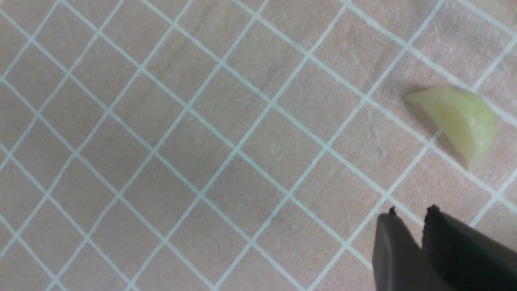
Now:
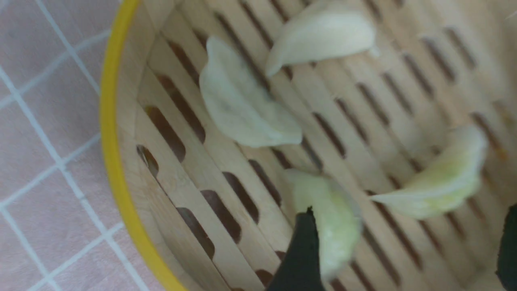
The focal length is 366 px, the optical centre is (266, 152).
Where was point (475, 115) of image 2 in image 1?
out of view
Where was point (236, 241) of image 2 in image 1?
out of view
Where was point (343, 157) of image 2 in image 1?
out of view
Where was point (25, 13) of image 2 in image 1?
out of view
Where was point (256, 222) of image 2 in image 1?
out of view
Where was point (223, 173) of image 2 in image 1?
out of view
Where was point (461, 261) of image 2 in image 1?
out of view
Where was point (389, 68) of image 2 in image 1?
out of view
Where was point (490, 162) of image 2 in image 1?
out of view
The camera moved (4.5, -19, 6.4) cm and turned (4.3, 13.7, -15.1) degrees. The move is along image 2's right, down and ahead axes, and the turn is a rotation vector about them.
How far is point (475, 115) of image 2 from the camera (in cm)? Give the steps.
Match in image 1: out of view, so can't triangulate
Depth by eye ≈ 21.0 cm
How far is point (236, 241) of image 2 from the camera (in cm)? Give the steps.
Match in image 1: out of view, so can't triangulate
Depth by eye ≈ 20.2 cm
